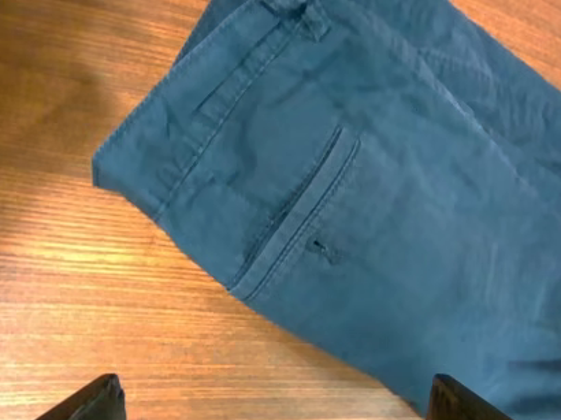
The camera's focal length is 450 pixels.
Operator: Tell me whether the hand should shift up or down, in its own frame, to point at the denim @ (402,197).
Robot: down
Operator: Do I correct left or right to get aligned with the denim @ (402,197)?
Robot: right
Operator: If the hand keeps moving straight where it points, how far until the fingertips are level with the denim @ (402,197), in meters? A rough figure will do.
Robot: 0.21 meters
